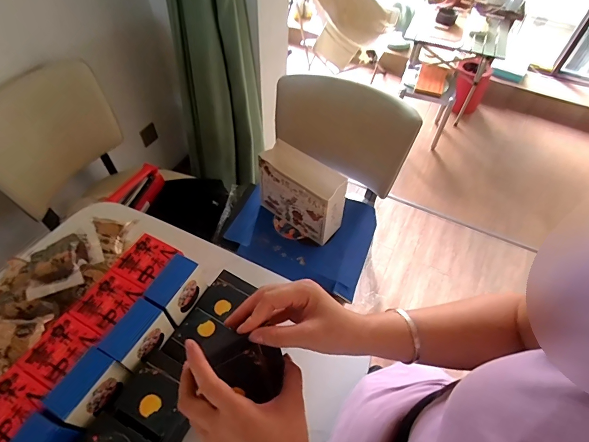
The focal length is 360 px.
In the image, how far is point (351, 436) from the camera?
437 millimetres

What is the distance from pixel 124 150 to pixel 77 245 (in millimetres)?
960

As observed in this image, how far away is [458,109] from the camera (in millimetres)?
2083

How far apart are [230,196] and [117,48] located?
71.3 centimetres

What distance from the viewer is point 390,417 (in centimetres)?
40.8

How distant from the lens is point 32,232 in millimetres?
1375

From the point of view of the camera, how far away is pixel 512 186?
1.791 m

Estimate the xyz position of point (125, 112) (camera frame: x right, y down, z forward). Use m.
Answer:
(-0.702, -0.450, 1.499)

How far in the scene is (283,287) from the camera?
0.374 meters

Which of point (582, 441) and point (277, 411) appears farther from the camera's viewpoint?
point (277, 411)

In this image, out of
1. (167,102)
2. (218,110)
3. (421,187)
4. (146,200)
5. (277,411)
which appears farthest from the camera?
(421,187)

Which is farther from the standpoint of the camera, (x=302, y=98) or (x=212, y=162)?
(x=212, y=162)

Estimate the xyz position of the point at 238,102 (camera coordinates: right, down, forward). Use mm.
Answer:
(-217, -459, 1396)

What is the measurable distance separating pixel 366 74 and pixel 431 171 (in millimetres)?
907

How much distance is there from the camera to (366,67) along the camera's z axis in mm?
2368

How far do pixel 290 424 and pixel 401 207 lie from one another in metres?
1.536

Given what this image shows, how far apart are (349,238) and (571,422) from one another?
0.889 metres

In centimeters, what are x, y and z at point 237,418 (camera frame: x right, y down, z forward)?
(-5.1, 17.7, 32.3)

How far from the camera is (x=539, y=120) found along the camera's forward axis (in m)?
2.066

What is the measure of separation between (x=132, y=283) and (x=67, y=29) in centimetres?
113.1

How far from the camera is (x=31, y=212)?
104.8cm

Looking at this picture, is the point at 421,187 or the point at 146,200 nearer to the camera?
the point at 146,200

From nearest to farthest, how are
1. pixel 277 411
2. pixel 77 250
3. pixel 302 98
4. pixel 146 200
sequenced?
1. pixel 277 411
2. pixel 77 250
3. pixel 302 98
4. pixel 146 200
